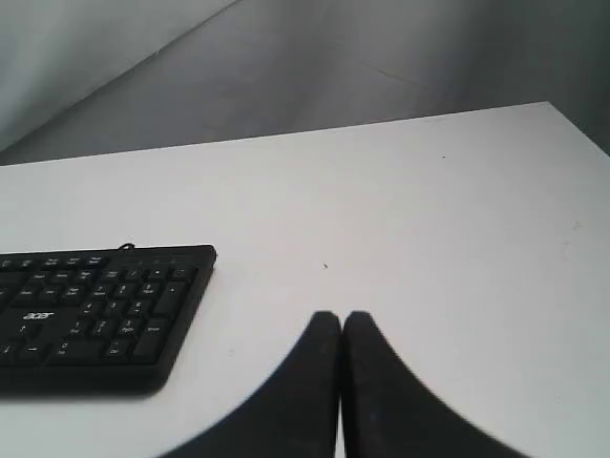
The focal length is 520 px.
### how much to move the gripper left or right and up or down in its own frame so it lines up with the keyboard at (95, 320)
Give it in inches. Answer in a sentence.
Move 6.7 in left and 4.6 in down.

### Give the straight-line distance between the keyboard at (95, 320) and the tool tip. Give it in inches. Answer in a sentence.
I estimate 12.1 in.

